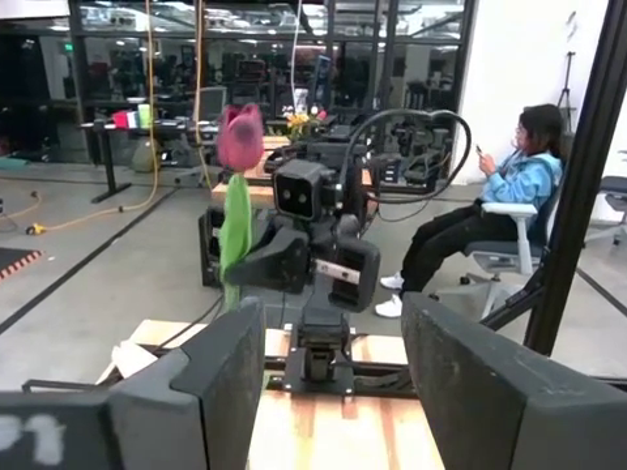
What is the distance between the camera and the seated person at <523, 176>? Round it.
2.21 m
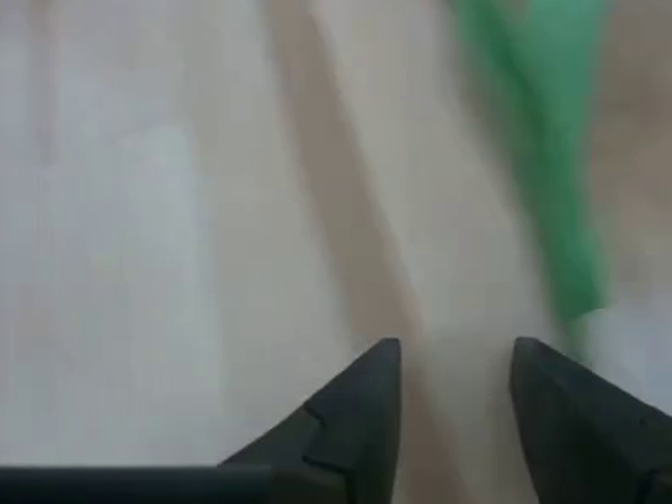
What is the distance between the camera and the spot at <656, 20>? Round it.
0.12 m
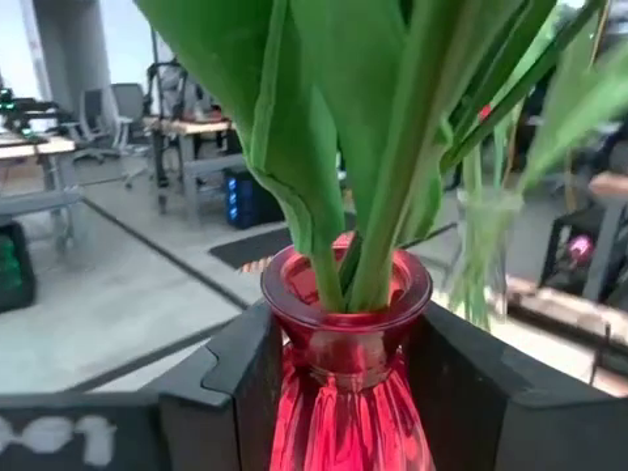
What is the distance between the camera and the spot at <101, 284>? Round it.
2.60 m
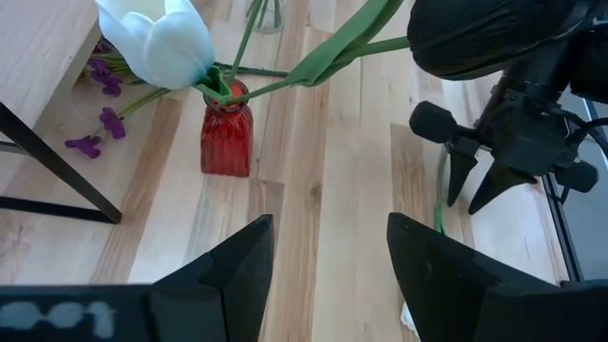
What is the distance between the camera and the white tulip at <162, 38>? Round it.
0.11 m
